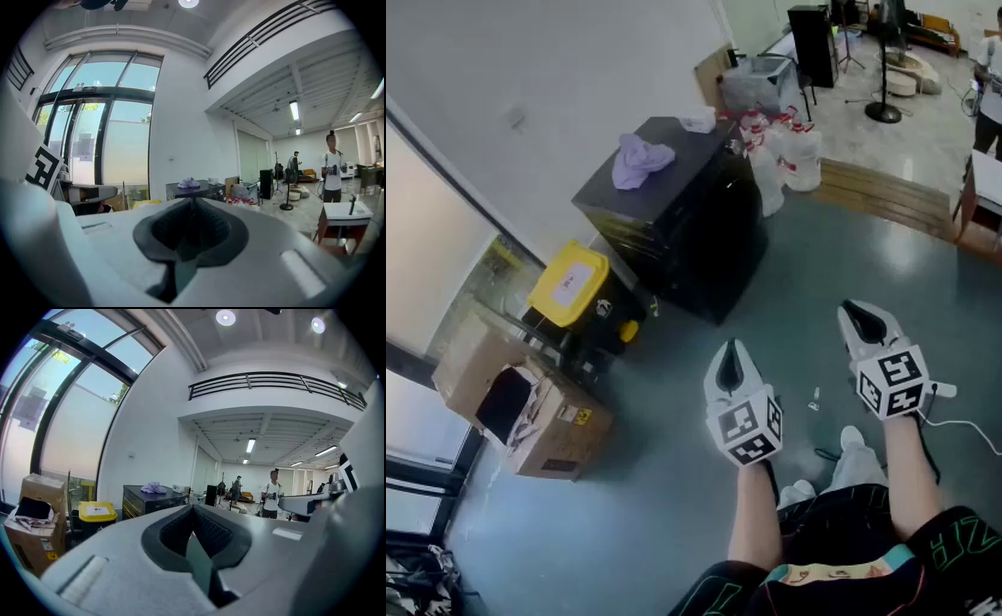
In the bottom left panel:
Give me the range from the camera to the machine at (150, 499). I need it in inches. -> 24.5 inches
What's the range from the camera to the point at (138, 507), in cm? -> 59.5 centimeters
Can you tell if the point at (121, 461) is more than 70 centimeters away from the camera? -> Yes
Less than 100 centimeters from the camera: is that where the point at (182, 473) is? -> No
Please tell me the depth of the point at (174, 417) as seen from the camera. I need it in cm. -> 195.0 centimeters
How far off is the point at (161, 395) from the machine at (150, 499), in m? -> 1.852 meters
